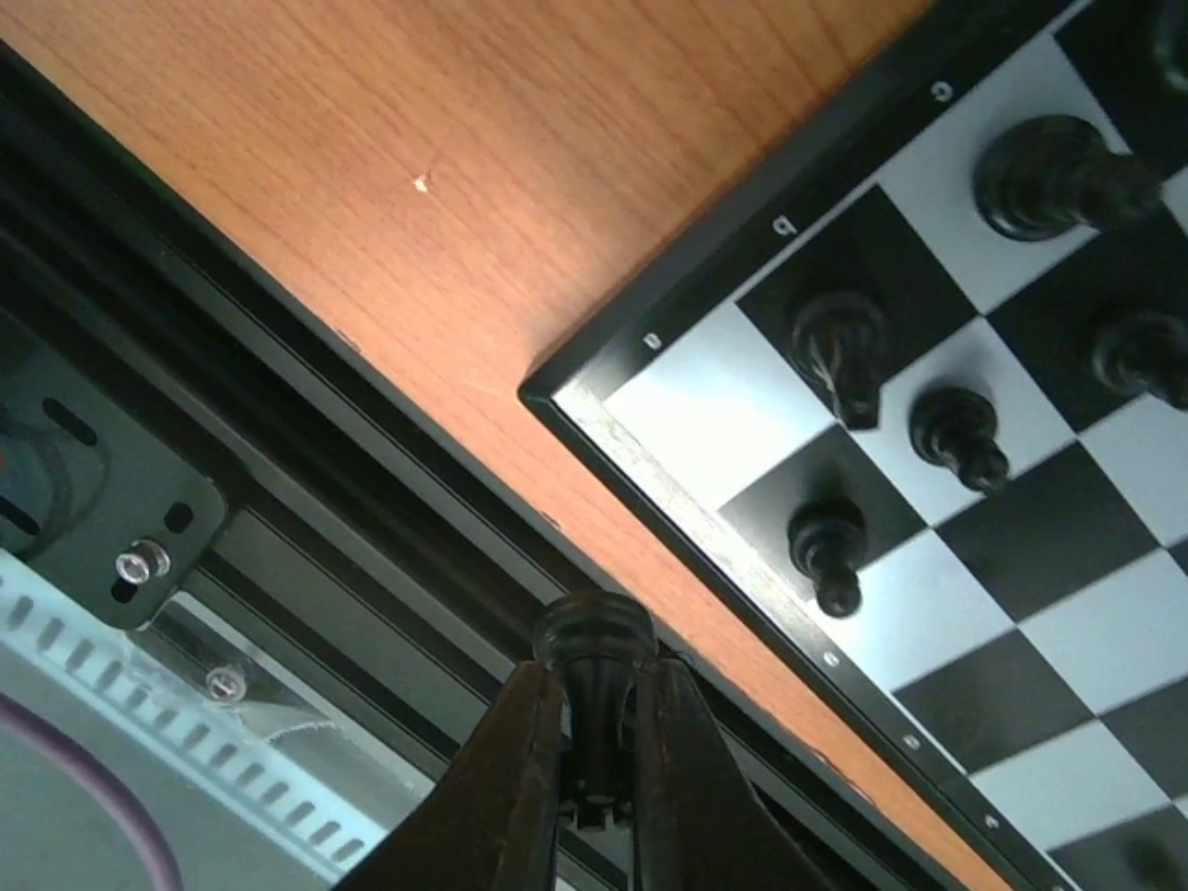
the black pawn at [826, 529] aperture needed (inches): 0.6
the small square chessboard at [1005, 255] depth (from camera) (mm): 125
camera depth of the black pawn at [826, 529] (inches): 5.8
